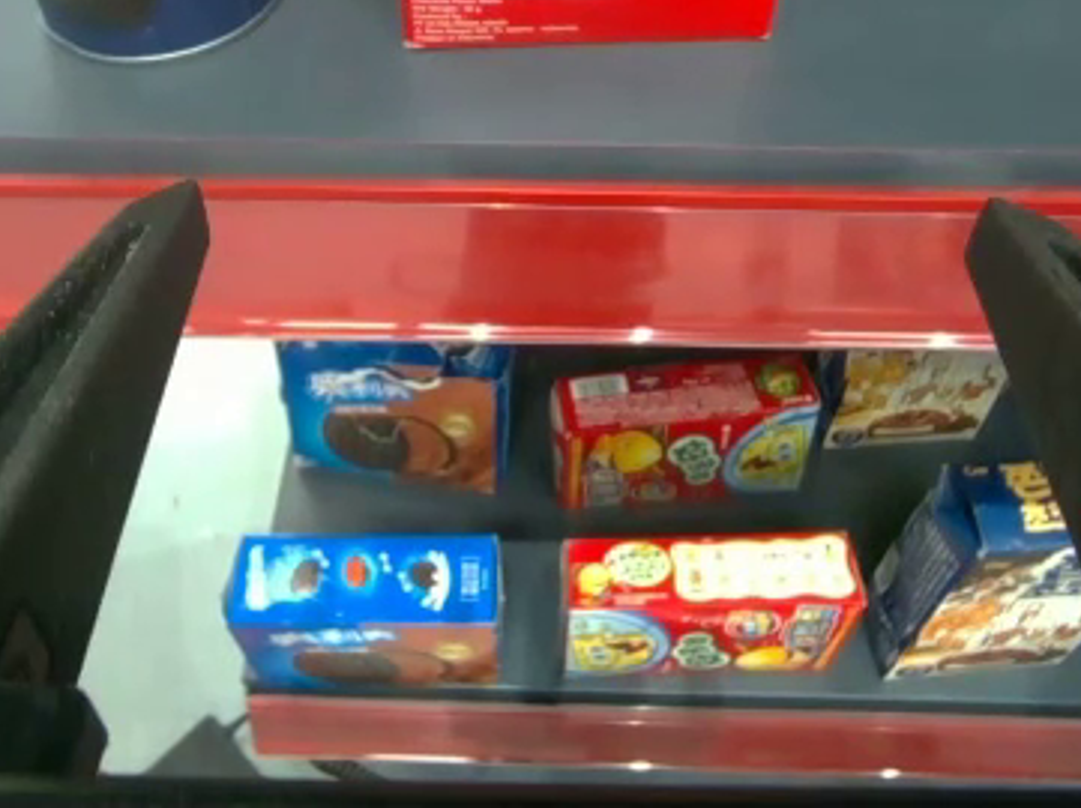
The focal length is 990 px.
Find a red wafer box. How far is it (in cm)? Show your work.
Location: (693, 603)
Edge pixels: (567, 606), (864, 599)
Apparent span = √((864 − 567)² + (606 − 599)²) = 297 px
Physical span ≈ 14.9 cm
Depth = focal length × physical span ÷ apparent span = 990 × 14.9 ÷ 297 = 49.7 cm
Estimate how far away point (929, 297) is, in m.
0.24
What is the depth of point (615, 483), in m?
0.59
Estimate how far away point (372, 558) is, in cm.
50.5
